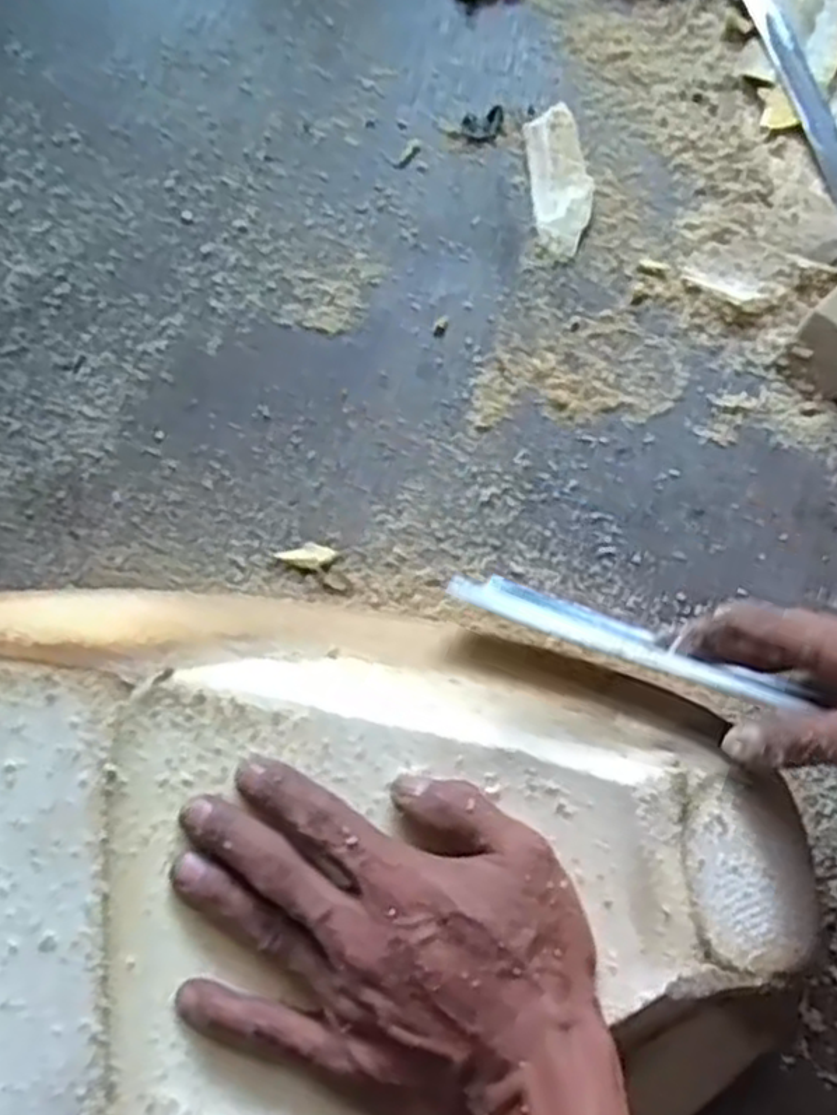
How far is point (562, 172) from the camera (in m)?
0.680
